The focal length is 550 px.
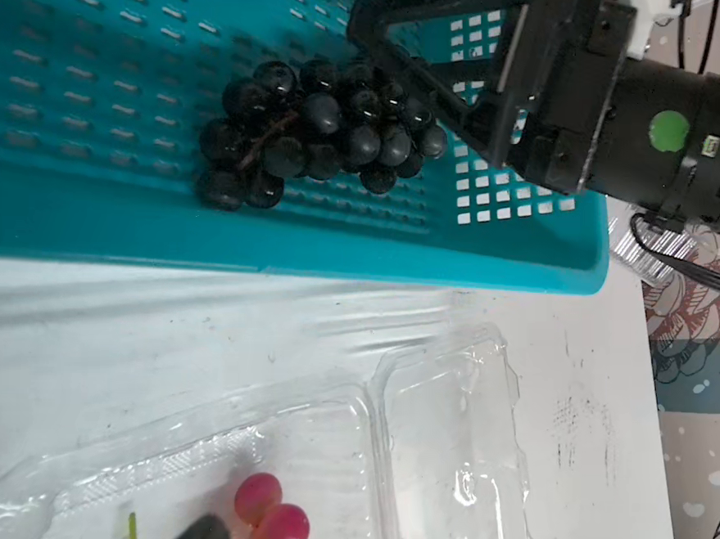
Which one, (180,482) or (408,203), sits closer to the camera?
(180,482)

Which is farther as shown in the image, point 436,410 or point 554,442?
point 554,442

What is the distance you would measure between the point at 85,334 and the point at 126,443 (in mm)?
40

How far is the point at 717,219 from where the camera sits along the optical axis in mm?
188

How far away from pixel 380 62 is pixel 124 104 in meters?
0.101

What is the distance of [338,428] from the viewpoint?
11.60 inches

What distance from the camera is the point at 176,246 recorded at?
0.446 ft

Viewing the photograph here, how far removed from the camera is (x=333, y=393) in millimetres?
295

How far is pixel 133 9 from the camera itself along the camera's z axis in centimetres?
24.1

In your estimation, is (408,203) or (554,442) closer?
(408,203)

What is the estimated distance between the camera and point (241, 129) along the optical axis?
0.249m

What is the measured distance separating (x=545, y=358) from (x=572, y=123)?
30.0 centimetres

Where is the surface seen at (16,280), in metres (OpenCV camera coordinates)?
(-0.106, 0.002, 0.212)

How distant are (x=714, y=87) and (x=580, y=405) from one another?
1.156ft

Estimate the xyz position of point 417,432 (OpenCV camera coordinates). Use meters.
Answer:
(0.036, 0.088, 0.331)

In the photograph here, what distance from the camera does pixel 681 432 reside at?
643mm

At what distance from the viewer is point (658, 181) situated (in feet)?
0.628
